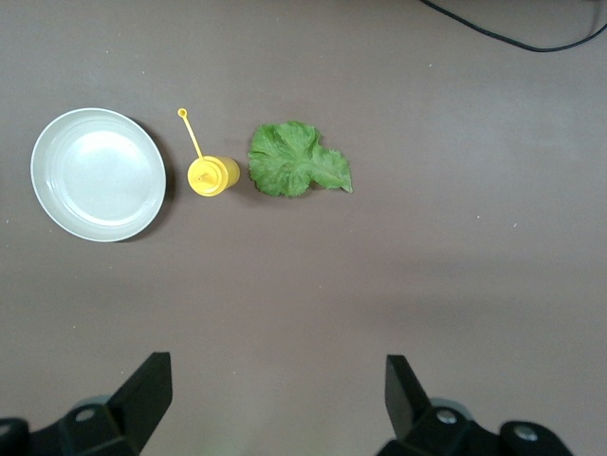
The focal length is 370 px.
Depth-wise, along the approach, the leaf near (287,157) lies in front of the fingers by 0.42 m.
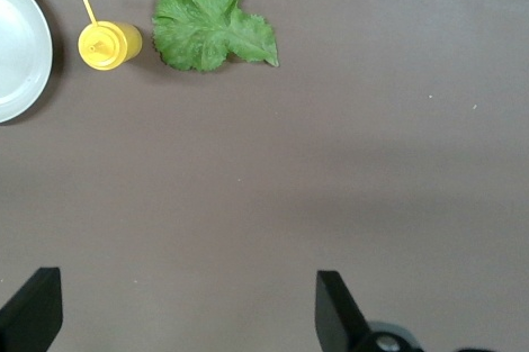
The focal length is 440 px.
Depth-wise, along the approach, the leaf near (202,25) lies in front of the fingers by 0.40 m.
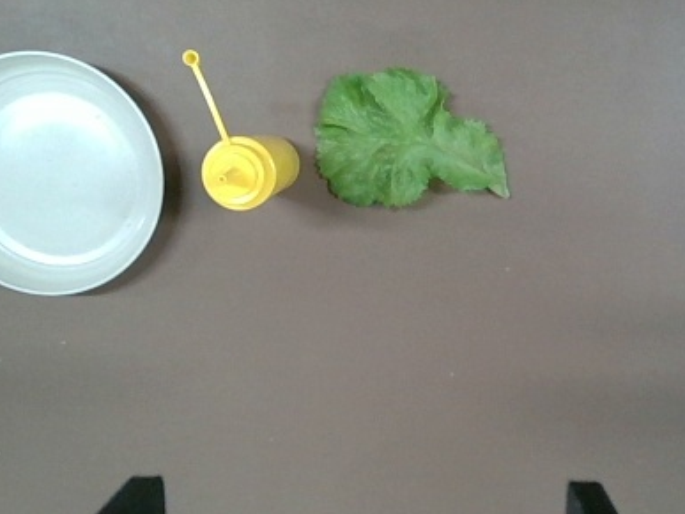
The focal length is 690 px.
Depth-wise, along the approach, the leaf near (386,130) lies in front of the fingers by 0.42 m.
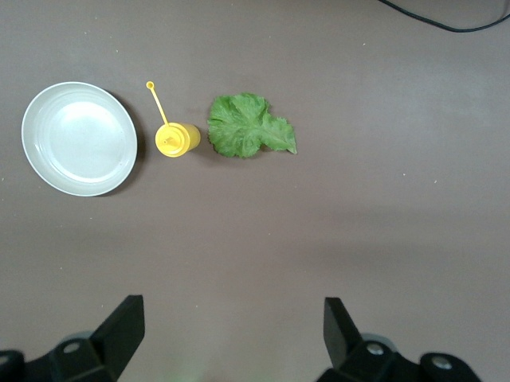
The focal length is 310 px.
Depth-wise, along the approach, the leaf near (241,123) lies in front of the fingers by 0.41 m.
